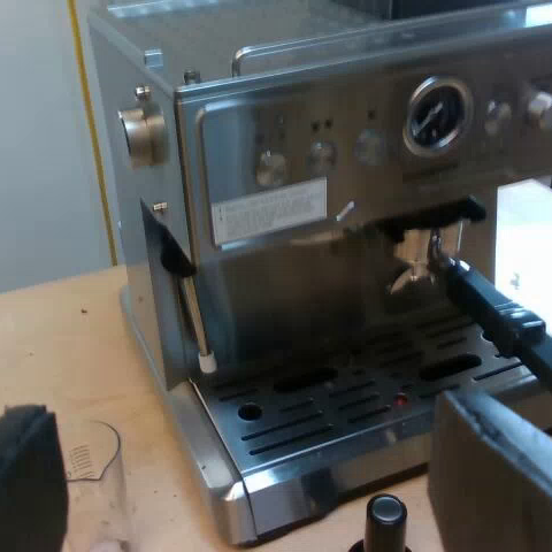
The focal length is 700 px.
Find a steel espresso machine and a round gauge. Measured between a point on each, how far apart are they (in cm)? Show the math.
Steel espresso machine: at (314, 152), depth ≈ 37.7 cm
Round gauge: at (439, 109), depth ≈ 39.3 cm
Difference in the image plane ≈ 7.6 cm
Depth difference = 39.3 − 37.7 = 1.6 cm
Total distance = √(difference in the image plane² + depth difference²) = √(7.6² + 1.6²) = 7.8 cm
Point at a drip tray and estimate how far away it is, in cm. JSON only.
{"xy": [289, 413], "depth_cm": 52.3}
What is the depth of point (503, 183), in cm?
43.4
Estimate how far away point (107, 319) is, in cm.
74.0
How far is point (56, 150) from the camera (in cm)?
120.4
